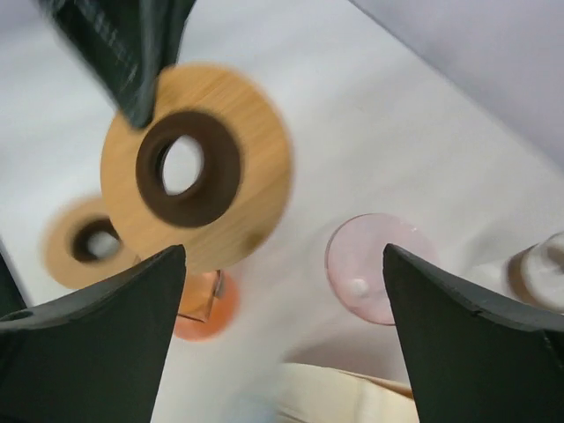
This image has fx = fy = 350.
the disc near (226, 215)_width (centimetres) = 12
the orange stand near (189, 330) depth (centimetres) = 39
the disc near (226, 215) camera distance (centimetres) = 19
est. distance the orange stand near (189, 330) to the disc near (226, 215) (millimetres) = 248
